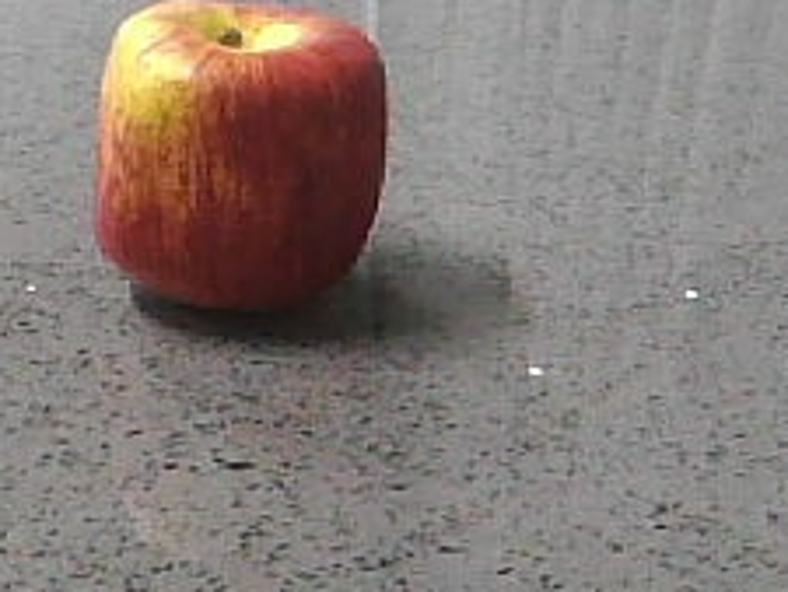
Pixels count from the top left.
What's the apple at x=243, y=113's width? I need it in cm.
Just about 6.3 cm.

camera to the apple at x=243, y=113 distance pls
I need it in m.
It's 0.368 m away.

